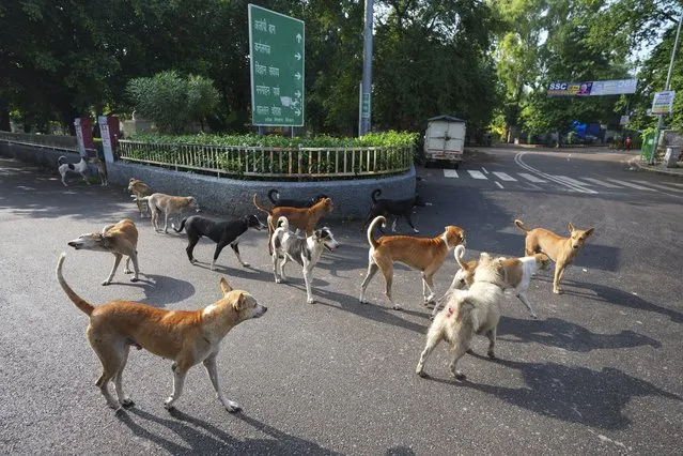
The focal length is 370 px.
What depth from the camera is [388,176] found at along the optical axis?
431 inches

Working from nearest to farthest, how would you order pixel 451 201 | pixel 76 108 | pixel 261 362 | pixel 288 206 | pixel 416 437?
pixel 416 437 → pixel 261 362 → pixel 288 206 → pixel 451 201 → pixel 76 108

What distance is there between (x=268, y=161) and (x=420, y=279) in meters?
5.49

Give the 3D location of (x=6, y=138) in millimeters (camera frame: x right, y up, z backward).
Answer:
(-23637, 6306, -26312)

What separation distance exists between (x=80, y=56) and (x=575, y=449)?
20835 millimetres

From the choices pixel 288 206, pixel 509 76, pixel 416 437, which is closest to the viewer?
pixel 416 437

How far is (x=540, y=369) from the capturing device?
13.5ft

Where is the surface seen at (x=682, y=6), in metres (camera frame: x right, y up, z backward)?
(20.10, 13.01, -21.95)

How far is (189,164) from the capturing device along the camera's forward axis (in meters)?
11.5

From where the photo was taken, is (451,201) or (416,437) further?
(451,201)

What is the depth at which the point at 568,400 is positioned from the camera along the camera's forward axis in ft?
11.9

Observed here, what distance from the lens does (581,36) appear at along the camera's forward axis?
43.8 m

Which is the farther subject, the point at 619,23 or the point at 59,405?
the point at 619,23

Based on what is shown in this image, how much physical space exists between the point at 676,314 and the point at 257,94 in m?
10.4

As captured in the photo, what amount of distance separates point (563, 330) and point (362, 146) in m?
7.09

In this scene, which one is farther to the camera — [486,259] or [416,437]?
[486,259]

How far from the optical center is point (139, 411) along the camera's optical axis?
3365mm

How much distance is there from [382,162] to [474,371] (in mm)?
7407

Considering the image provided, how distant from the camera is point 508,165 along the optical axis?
2477 centimetres

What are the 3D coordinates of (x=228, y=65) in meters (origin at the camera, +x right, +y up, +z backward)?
(-7.72, 11.03, -25.38)

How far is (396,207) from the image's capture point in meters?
9.34

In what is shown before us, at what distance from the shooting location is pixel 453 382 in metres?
3.86

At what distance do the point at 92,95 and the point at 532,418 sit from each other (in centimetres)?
2085
